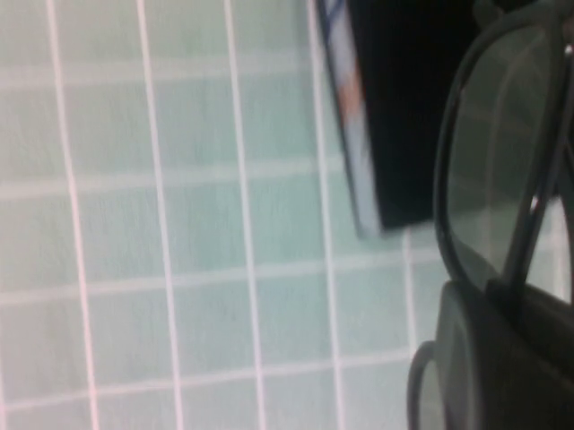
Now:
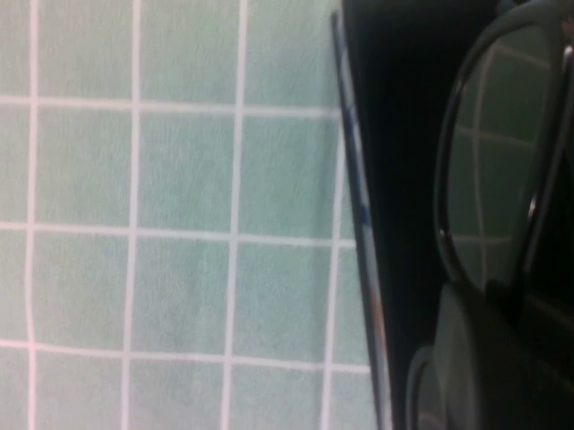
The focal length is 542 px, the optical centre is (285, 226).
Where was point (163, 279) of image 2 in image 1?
[182, 123]
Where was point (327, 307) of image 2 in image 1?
[316, 131]
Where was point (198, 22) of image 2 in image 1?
out of view
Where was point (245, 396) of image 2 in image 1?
[261, 211]
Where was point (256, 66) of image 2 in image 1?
out of view
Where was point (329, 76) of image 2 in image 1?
out of view
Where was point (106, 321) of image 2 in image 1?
[138, 164]
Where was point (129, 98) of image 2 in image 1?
out of view
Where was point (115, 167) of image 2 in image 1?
[129, 34]
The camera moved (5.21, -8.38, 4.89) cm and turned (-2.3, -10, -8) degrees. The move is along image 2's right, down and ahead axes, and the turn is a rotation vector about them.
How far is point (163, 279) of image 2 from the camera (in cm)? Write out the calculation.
Same point in image 1: (182, 123)
Lens distortion: small
With the camera's turn undone = (182, 123) rotated by (2.3, 10, 8) degrees = (294, 95)
Shift in y = 95 - 279 = -184 px
Pixels from centre = 95 - 226 = -131 px
Depth = (focal length × move down - pixels from centre × move ahead) / shift = (542 × (-8.38) - (-131) × 4.89) / (-184) = (-4541.96 - (-640.59)) / (-184) = -3901.37 / (-184) = 21.2 cm
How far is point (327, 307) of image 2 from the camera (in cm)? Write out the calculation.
Same point in image 1: (316, 131)
Lens distortion: small
With the camera's turn undone = (316, 131) rotated by (2.3, 10, 8) degrees = (428, 118)
Shift in y = 118 - 307 = -189 px
Pixels from centre = 118 - 226 = -108 px
Depth = (focal length × move down - pixels from centre × move ahead) / shift = (542 × (-8.38) - (-108) × 4.89) / (-189) = (-4541.96 - (-528.12)) / (-189) = -4013.84 / (-189) = 21.2 cm
